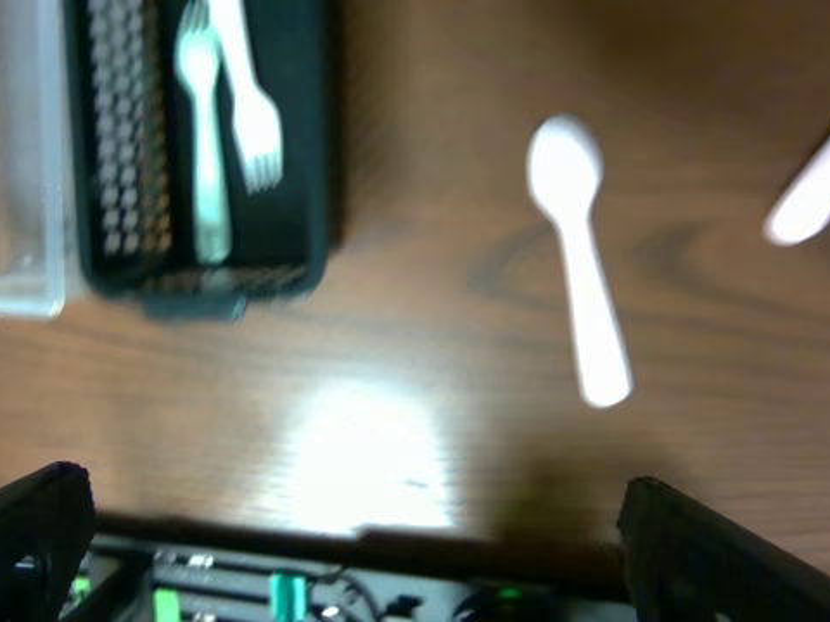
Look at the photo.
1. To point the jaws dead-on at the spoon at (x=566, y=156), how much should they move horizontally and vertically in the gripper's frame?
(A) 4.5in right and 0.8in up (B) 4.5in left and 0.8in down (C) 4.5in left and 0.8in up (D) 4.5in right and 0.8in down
A
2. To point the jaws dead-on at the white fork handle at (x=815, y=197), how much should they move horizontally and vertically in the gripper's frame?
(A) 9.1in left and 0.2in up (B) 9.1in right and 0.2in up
B
